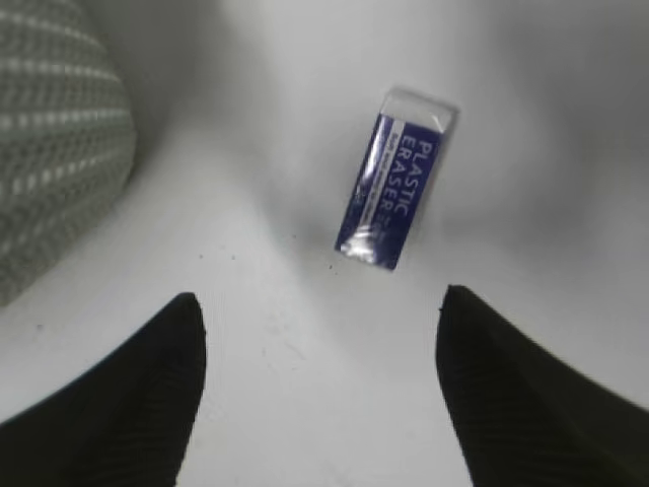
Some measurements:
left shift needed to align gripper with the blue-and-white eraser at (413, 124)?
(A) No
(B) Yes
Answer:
(A) No
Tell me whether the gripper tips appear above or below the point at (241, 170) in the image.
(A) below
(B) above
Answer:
(A) below
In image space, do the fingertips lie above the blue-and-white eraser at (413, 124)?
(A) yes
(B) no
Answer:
(B) no
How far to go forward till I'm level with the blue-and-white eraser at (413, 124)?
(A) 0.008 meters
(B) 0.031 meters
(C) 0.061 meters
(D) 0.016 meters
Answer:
(B) 0.031 meters
